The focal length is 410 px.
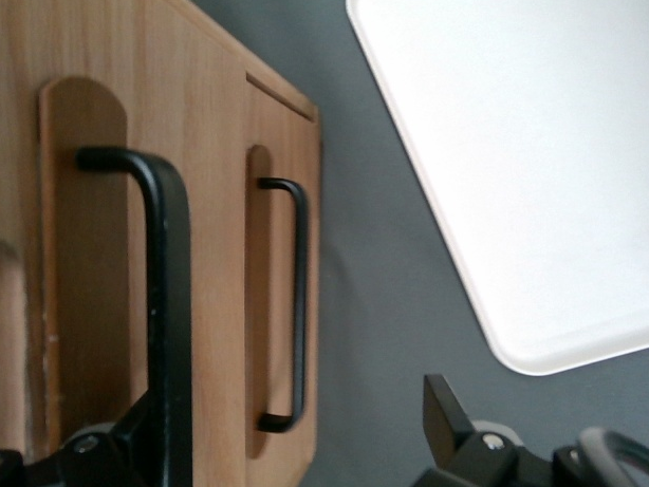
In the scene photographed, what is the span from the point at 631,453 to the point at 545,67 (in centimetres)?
28.2

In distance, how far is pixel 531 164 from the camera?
0.338 meters

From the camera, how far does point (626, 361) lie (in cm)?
32.6

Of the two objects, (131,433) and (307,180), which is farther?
(307,180)

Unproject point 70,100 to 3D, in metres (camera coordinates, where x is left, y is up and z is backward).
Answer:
(0.086, 0.048, -0.136)

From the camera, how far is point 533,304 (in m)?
0.344

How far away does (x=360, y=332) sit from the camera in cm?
39.5

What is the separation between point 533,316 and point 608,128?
163 mm

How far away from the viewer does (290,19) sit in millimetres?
396

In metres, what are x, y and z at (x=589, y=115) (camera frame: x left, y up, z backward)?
(-0.212, 0.102, -0.322)

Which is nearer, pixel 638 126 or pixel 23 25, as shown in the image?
pixel 23 25

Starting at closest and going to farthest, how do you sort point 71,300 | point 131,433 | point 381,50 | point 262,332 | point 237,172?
point 131,433, point 71,300, point 237,172, point 262,332, point 381,50

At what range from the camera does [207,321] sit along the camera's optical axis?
0.212 metres

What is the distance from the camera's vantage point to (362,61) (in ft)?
1.237

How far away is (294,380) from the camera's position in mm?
267

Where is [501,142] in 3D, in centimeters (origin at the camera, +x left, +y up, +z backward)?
(-15.0, 8.6, -34.4)

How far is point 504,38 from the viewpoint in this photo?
1.107 feet

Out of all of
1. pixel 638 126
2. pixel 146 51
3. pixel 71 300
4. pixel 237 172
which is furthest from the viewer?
pixel 638 126

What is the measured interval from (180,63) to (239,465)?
230mm

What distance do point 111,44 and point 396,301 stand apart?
0.302 metres

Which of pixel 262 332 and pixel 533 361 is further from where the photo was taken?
pixel 533 361

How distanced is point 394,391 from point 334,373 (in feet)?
0.200

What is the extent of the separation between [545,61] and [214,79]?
27.2cm
